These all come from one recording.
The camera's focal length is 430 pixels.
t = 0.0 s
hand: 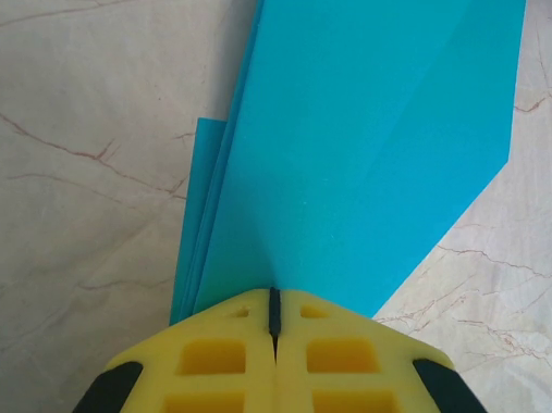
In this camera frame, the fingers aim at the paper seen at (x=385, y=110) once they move up.
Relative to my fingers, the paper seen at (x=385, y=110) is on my right.
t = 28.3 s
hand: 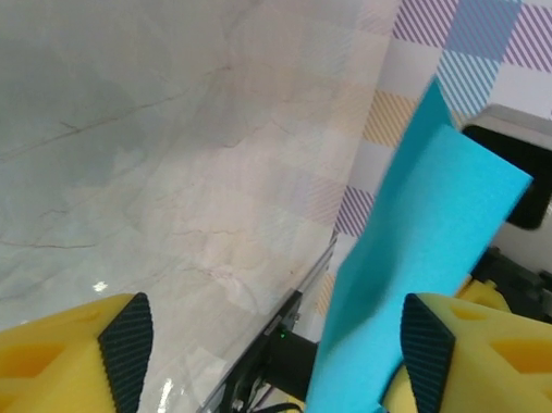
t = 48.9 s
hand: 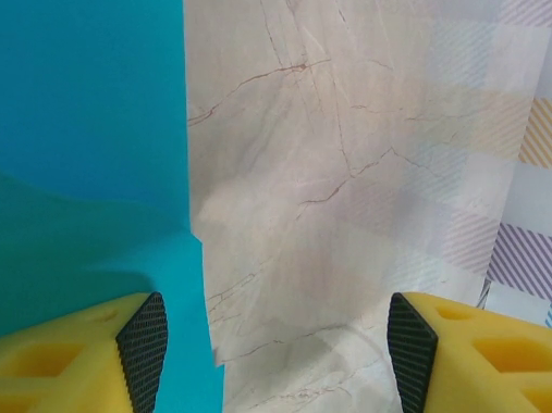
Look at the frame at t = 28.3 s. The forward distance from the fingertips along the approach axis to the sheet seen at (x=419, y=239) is 1 in.
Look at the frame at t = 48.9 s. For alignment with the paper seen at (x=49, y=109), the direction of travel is left.
